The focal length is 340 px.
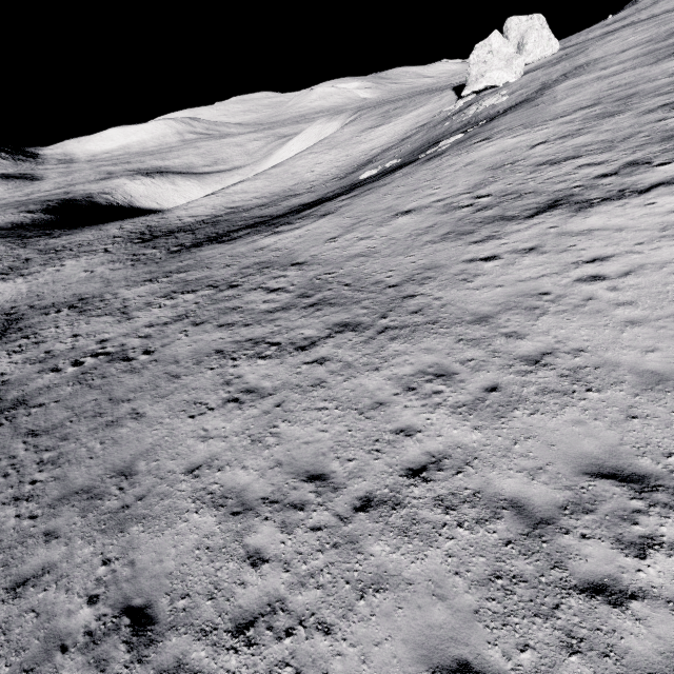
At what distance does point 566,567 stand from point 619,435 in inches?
110

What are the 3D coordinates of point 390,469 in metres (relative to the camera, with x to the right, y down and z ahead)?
(1.16, 2.88, 7.35)

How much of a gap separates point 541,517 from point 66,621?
9.25 m

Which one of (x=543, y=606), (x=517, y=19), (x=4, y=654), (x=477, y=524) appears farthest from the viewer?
(x=517, y=19)

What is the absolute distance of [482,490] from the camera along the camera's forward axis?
6.45 m

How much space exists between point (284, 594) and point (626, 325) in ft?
31.7

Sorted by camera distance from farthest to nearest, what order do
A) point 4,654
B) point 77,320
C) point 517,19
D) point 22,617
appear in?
point 517,19 → point 77,320 → point 22,617 → point 4,654

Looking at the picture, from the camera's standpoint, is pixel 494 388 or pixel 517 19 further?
pixel 517 19

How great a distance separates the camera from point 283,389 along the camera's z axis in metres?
10.5

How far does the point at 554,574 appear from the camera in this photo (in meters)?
5.18

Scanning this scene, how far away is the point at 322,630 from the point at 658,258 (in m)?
12.4

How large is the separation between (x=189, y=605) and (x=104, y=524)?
11.6ft

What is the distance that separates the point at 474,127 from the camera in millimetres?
30328

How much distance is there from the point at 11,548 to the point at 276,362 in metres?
8.15

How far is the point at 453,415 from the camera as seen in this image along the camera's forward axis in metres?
7.94

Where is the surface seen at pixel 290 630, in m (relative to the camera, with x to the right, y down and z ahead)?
(-0.78, 4.86, 5.58)

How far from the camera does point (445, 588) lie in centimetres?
543

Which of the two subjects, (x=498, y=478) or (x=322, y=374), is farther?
(x=322, y=374)

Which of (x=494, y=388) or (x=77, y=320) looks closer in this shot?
(x=494, y=388)

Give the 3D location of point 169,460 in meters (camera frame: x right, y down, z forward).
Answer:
(-4.72, 3.48, 9.48)

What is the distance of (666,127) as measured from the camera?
1505 cm

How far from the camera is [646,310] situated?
27.6ft

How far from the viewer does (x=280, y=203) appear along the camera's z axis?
146 ft
